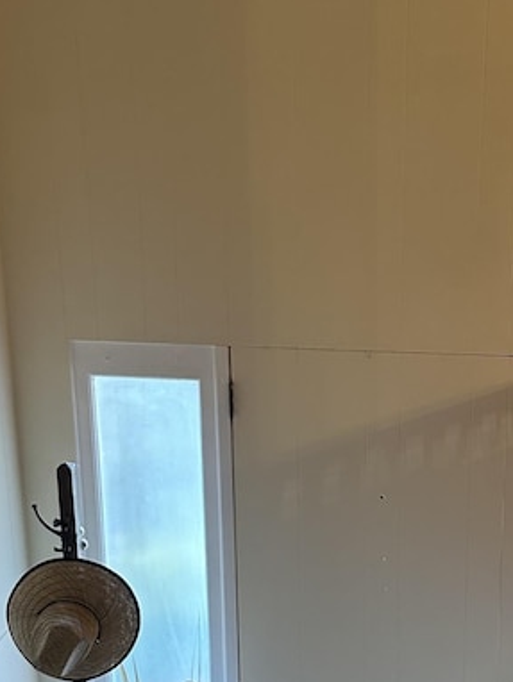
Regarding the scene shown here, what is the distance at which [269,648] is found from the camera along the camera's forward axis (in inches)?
126

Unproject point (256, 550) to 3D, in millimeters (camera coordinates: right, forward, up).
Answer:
(1, 3149, -601)

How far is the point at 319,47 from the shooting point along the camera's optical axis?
9.07ft

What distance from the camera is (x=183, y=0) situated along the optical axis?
9.22 ft

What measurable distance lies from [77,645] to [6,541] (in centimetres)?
54

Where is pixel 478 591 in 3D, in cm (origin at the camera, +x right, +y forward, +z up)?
(61, 302, -70)

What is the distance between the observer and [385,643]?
3.12 meters

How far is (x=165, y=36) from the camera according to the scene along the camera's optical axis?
284 cm

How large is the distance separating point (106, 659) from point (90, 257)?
1063mm

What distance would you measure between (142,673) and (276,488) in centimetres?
77

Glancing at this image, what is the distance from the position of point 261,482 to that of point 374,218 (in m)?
0.81

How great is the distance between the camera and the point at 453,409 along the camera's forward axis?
2.91 meters

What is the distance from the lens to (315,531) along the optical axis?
309 centimetres

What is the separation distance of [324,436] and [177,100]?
971 mm

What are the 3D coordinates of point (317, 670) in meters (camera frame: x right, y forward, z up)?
(0.18, 3.19, -0.96)

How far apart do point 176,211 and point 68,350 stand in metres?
0.52

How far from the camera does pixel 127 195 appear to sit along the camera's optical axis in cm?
297

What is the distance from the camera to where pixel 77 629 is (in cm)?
273
